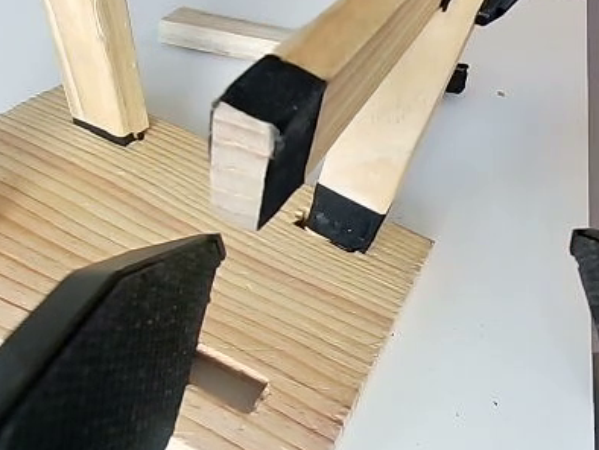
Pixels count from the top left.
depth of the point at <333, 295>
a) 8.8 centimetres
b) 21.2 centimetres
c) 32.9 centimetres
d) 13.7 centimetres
b

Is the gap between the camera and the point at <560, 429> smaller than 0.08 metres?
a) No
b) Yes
a

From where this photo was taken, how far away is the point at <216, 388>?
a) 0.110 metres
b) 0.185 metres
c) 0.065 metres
b

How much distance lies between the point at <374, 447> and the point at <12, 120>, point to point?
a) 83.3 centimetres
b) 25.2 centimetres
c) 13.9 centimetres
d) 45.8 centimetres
b

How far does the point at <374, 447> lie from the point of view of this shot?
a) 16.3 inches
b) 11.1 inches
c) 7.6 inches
c

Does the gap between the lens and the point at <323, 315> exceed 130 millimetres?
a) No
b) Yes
b

